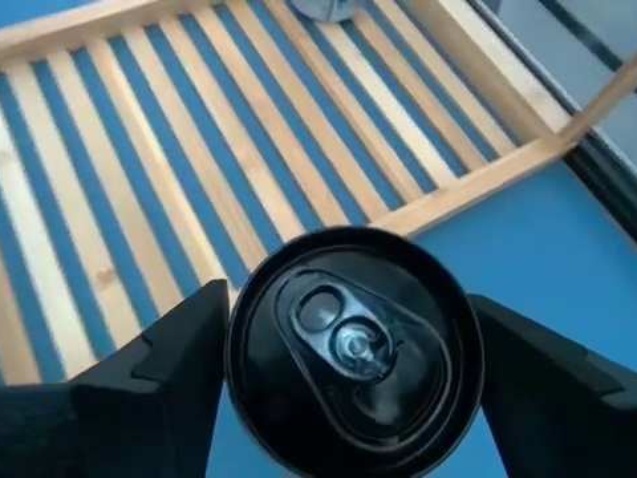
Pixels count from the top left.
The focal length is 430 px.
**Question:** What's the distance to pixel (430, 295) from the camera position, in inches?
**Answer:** 3.9 inches

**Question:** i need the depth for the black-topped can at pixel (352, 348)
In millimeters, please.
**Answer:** 92 millimeters

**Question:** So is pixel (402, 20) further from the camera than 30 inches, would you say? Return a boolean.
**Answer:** false

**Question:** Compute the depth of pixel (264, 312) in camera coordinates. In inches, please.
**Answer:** 3.8 inches

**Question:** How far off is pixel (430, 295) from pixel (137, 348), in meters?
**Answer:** 0.064 meters

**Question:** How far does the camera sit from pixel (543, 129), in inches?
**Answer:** 11.2 inches

